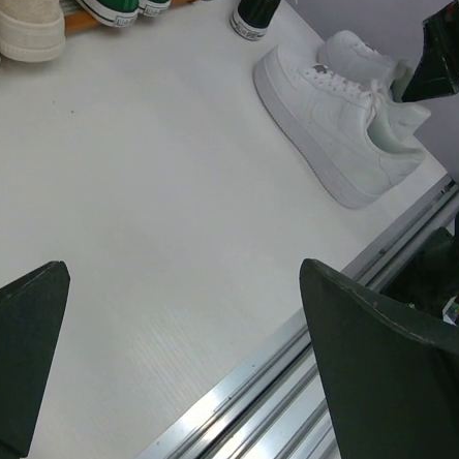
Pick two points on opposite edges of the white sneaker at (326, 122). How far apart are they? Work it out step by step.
Physical size: about 11.7 cm
Edge pixels: (296, 145), (370, 90)
Size in pixels = sqrt((370 - 296)^2 + (145 - 90)^2) = 92 px
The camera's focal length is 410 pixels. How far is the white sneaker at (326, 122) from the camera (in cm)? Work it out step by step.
Depth = focal length * physical size / size in pixels = 410 * 11.7 / 92 = 52.1 cm
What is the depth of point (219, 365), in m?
0.386
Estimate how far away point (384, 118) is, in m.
0.530
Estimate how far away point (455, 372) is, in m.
0.063
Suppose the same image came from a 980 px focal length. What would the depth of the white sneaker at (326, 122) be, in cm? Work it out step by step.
Depth = focal length * physical size / size in pixels = 980 * 11.7 / 92 = 124.6 cm
